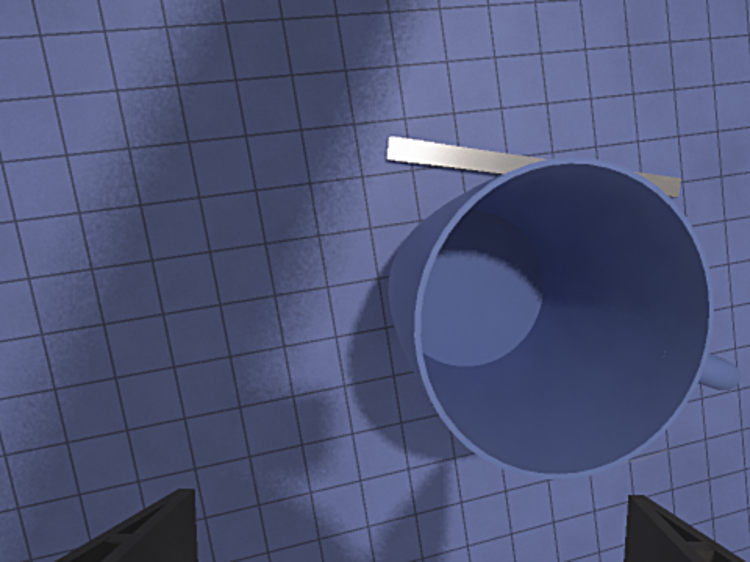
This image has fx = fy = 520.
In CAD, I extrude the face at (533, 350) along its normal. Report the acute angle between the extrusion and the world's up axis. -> 83°
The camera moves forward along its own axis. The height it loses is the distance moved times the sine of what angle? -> 82°
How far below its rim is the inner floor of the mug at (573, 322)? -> 3.5 inches
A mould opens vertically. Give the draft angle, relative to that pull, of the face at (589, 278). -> 5°
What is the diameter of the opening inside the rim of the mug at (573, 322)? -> 3.1 inches
